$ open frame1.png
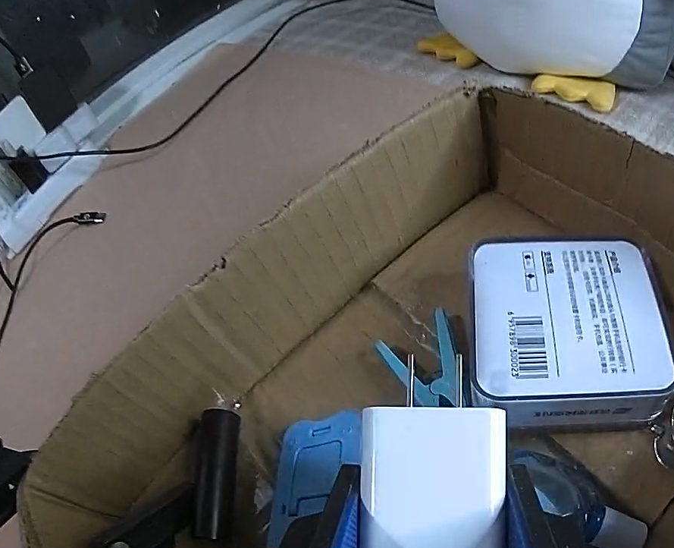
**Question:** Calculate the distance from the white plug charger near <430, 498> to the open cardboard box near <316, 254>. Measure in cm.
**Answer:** 11.2 centimetres

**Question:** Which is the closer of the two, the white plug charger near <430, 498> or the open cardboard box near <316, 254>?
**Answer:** the white plug charger

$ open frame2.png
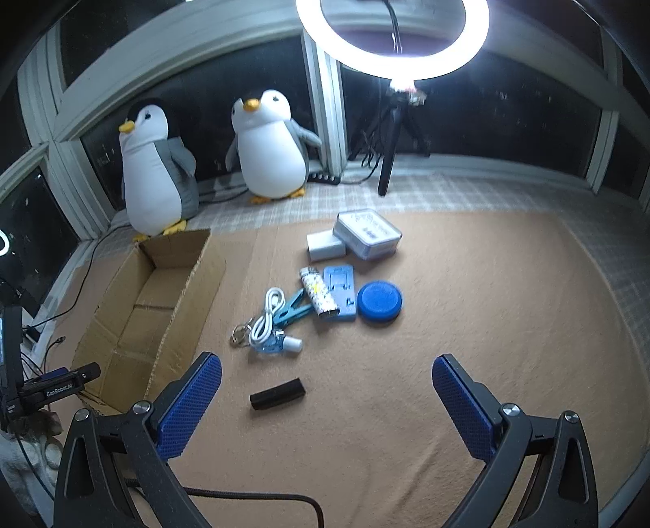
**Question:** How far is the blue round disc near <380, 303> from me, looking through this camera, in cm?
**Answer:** 26.3 centimetres

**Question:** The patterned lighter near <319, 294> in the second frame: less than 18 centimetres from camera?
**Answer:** nope

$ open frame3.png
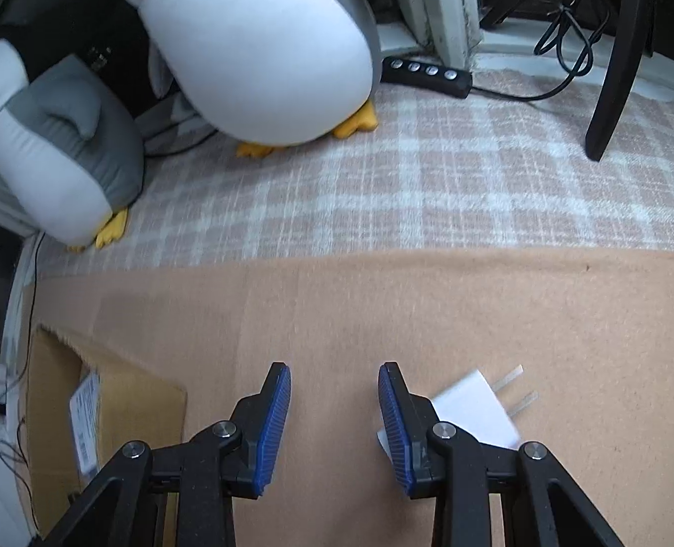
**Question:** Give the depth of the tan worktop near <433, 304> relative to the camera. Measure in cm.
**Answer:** 13.6 centimetres

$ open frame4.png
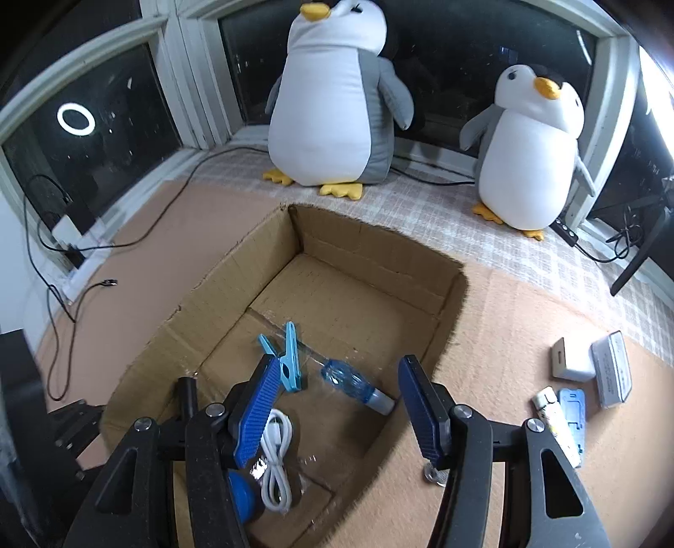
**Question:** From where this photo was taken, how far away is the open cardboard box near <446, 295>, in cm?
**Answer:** 19.0 centimetres

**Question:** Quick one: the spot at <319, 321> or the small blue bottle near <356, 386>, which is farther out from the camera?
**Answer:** the spot at <319, 321>

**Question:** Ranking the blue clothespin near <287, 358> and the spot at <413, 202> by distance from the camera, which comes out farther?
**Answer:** the spot at <413, 202>

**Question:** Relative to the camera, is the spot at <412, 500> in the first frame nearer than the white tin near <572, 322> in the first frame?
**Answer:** yep

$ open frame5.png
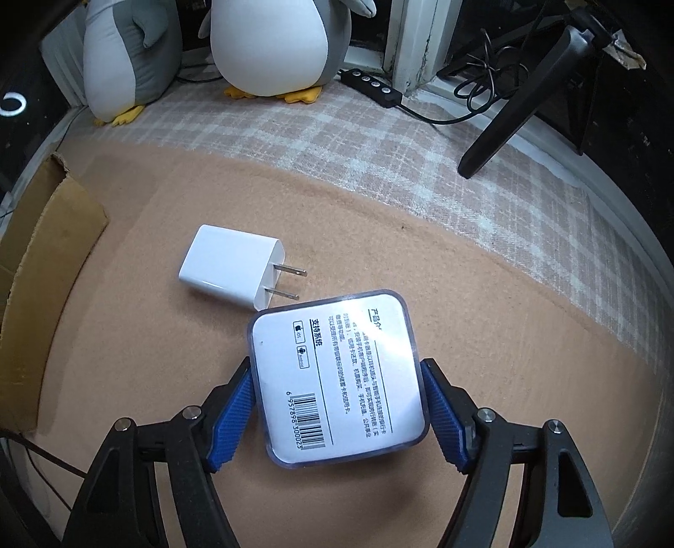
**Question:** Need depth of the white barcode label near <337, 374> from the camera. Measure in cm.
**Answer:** 9.4 centimetres

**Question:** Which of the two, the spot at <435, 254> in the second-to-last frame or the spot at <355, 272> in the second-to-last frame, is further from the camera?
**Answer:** the spot at <355, 272> in the second-to-last frame

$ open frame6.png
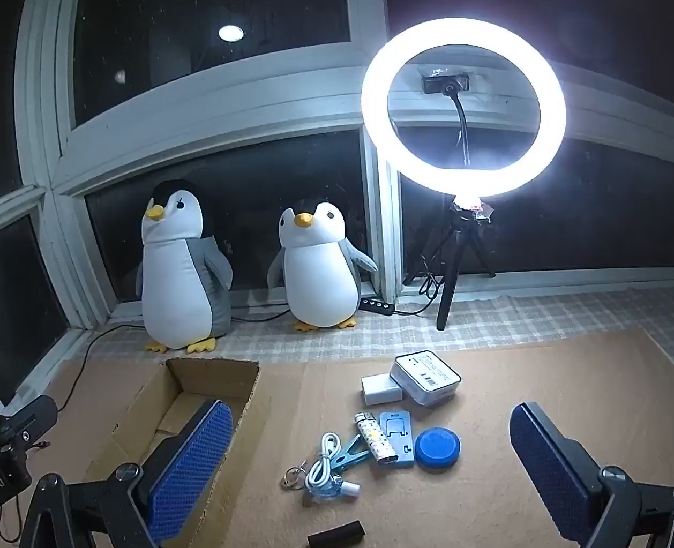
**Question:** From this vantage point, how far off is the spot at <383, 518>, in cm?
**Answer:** 24.9 centimetres

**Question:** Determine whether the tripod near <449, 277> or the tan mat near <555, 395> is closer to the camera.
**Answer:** the tan mat

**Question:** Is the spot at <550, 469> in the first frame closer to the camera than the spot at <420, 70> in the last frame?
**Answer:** yep

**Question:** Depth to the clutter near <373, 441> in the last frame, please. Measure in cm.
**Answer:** 31.7 centimetres

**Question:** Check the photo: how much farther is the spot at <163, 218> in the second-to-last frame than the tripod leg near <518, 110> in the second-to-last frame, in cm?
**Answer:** 4.2 centimetres

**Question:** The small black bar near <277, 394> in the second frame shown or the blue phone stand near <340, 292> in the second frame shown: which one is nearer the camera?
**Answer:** the small black bar

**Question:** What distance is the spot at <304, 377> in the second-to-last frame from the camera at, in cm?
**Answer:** 9.4 centimetres

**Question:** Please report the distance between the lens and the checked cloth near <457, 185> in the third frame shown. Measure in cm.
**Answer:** 15.3 centimetres

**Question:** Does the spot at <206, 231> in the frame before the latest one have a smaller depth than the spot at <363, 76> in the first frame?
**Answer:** yep

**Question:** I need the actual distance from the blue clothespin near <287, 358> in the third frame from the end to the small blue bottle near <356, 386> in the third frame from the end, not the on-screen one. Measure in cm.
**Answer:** 5.7 centimetres

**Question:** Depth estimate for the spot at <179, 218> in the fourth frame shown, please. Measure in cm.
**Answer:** 33.7 centimetres

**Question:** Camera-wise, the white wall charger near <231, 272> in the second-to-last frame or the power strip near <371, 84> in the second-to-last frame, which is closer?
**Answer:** the white wall charger

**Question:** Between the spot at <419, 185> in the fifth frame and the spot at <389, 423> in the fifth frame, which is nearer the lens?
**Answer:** the spot at <389, 423> in the fifth frame

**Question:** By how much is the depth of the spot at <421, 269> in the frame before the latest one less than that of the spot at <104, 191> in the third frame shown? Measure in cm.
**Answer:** 8.7 centimetres

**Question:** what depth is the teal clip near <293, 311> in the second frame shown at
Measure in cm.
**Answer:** 27.0 centimetres

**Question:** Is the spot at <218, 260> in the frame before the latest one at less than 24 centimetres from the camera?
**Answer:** yep

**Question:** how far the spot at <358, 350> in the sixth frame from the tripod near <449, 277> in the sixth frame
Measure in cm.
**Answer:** 18.4 centimetres

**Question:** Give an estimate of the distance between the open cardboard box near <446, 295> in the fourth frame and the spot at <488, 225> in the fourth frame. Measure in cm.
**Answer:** 16.3 centimetres

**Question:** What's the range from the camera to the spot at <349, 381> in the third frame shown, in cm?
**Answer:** 13.6 centimetres

